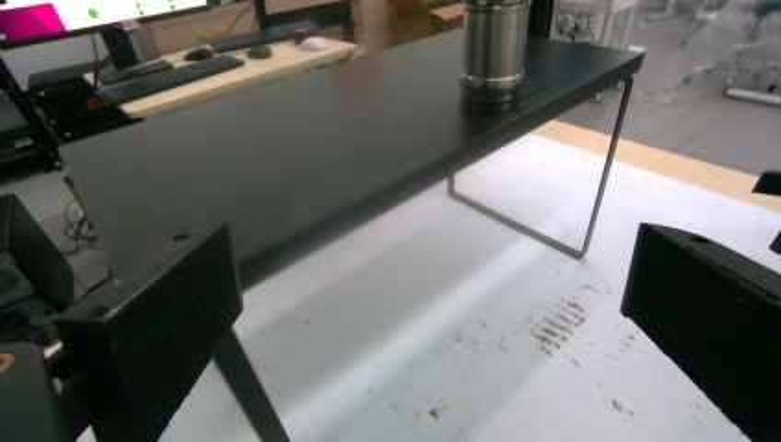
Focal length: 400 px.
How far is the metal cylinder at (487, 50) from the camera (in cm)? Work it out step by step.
True span: about 3.8 cm
Opposite edges: (462, 49), (523, 52)
Apparent span = sqrt((523 - 462)^2 + (52 - 49)^2) = 61 px
Distance from the camera = focal length * true span / apparent span = 400 * 3.8 / 61 = 24.9 cm
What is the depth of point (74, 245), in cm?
171.7
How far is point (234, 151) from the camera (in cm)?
23.6
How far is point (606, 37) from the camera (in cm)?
250.8
